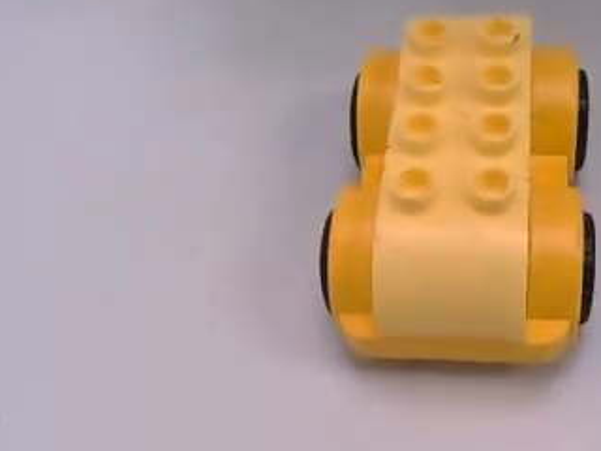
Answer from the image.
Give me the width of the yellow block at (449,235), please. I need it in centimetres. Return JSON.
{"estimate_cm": 3.1}

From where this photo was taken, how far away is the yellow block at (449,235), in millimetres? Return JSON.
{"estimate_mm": 150}

